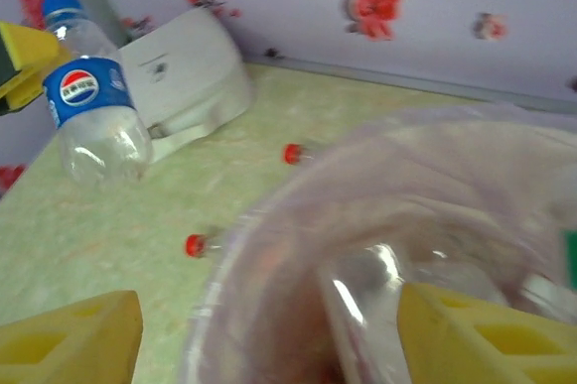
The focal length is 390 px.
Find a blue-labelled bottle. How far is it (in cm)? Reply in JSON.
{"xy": [103, 136], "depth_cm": 26.7}
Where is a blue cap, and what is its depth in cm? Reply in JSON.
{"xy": [55, 4], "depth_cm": 29.8}
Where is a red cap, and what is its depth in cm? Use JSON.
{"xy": [293, 151], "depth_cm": 56.0}
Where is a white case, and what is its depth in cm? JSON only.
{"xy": [187, 78], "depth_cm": 62.0}
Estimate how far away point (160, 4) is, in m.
0.784
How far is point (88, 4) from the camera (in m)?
0.833
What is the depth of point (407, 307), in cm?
8.9
